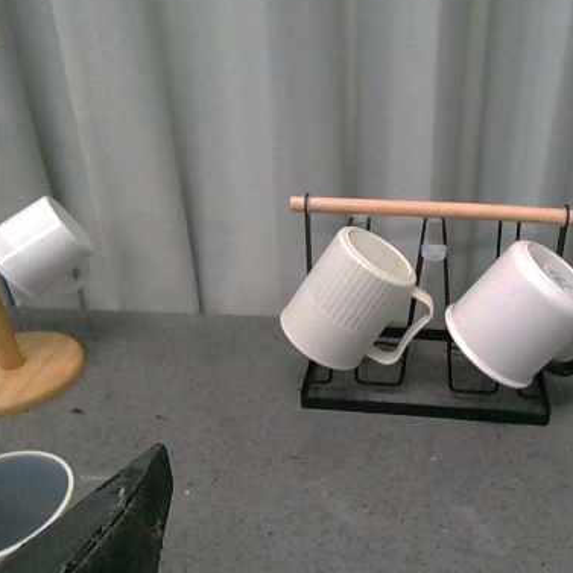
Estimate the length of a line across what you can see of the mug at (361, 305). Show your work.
True size ≈ 11.6 cm
Edge pixels: (320, 364), (400, 253)
Size in pixels = √((400 - 320)² + (364 - 253)²) = 137 px
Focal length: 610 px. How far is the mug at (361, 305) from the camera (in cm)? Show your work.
Distance from the camera = focal length × true size / size in pixels = 610 × 11.6 / 137 = 51.6 cm
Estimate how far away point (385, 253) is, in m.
0.513
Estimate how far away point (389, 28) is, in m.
0.554
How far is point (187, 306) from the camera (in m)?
0.708
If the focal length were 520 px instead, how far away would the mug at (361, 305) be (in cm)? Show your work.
Distance from the camera = focal length × true size / size in pixels = 520 × 11.6 / 137 = 44.0 cm
